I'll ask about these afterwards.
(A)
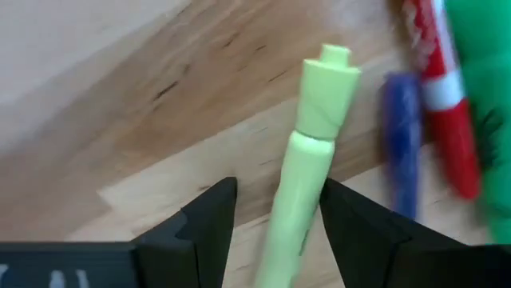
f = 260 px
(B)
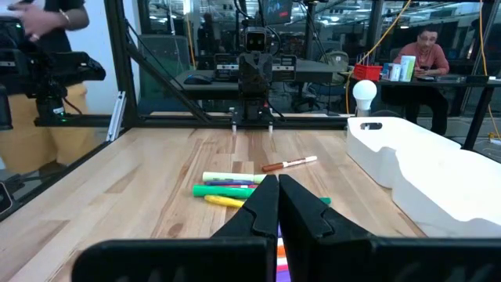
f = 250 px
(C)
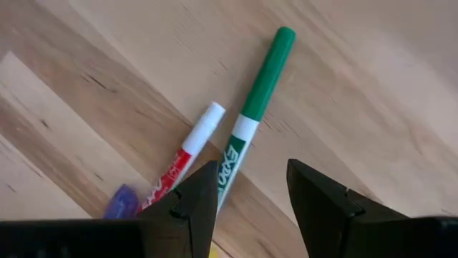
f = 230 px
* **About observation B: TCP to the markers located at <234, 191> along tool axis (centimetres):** 26.3
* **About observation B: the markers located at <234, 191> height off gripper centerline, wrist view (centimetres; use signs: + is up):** -16.6
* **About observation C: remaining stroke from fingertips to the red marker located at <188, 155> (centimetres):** 1.9
